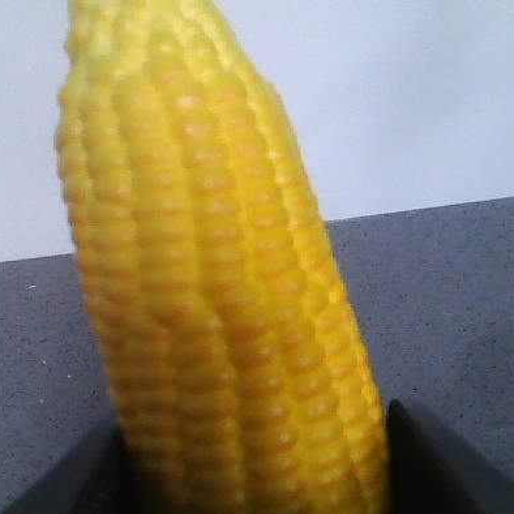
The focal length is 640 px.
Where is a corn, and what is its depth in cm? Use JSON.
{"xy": [245, 394], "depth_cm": 9.3}
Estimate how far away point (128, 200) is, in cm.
9.0
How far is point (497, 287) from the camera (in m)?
0.602
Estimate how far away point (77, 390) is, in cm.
50.0
